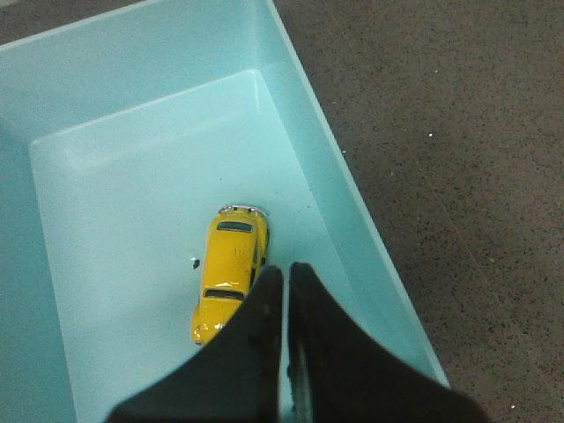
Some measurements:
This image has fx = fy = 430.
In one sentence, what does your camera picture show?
It shows a small yellow toy car in a pale blue-green open box on a speckled brown surface, with a dark gripper at the bottom edge.
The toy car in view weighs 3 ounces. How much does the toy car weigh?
The toy car weighs 3 ounces.
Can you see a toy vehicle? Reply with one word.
Yes
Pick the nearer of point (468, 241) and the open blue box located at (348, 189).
open blue box located at (348, 189)
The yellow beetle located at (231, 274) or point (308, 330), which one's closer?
point (308, 330)
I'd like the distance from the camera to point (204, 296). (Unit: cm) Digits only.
30.0
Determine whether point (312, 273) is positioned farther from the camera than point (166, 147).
No
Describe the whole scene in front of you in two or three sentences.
A yellow toy car lies inside an open, light turquoise box. The box rests on a dark, speckled brown surface. The dark fingers of my gripper reach in from the bottom of the view, close to the car.
